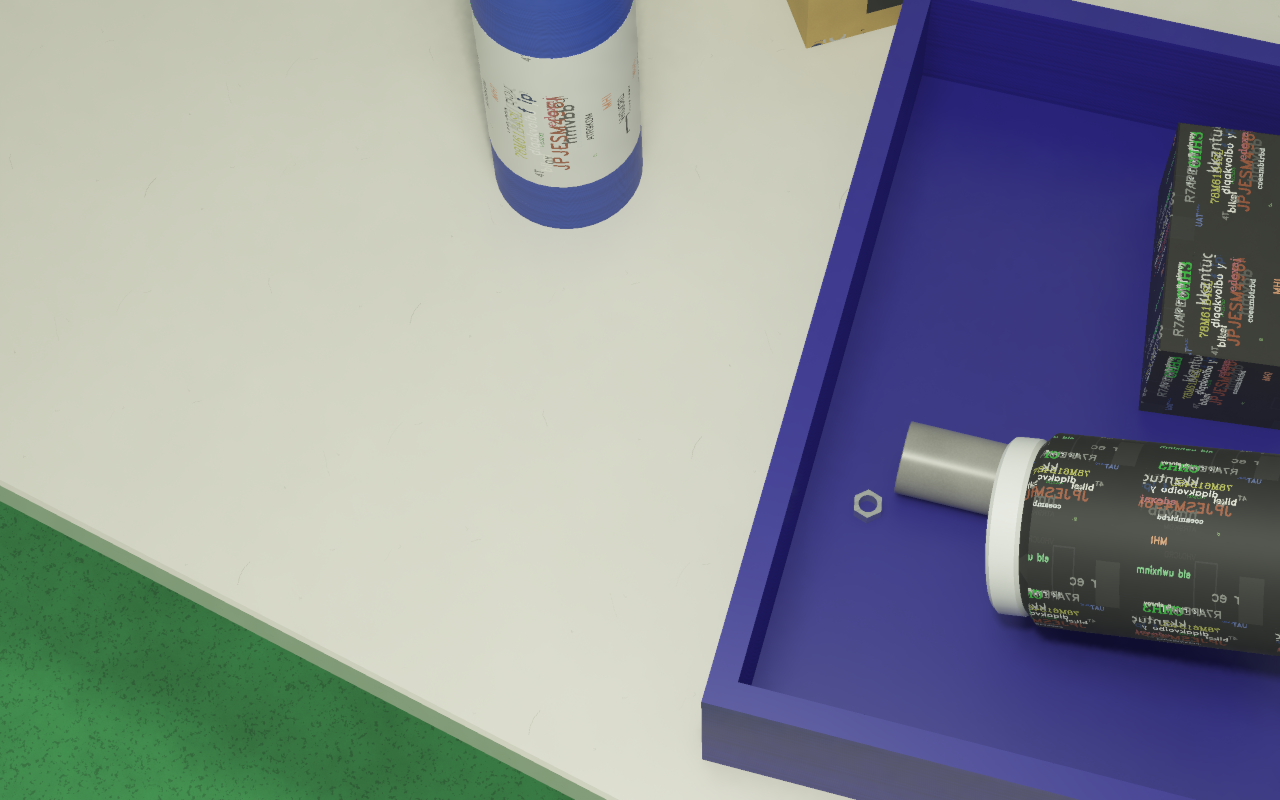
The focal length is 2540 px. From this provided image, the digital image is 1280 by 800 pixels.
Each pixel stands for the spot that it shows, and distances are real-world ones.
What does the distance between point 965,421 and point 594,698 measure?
22.6 centimetres

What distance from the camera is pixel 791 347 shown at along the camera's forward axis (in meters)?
1.25

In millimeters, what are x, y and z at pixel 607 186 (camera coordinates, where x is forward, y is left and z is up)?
(1261, 16, 106)

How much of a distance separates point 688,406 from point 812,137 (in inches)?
6.58

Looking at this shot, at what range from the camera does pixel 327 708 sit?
1.97 metres

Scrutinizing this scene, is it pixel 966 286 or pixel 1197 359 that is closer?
pixel 1197 359

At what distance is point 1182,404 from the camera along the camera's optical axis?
1213 mm

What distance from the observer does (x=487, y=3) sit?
113.2 centimetres

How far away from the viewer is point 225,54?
133.9 cm

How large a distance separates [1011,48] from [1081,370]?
16.9cm

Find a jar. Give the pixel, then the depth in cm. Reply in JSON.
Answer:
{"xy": [1138, 540], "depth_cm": 107.5}

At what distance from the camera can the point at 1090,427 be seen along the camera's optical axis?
48.15 inches

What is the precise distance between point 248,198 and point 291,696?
0.76 metres

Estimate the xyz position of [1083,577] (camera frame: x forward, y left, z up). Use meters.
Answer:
(1.086, -0.189, -0.076)

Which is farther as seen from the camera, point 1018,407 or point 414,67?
point 414,67

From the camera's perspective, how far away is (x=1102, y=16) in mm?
1244

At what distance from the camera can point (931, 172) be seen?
1.29 meters

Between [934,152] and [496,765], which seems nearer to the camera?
[934,152]
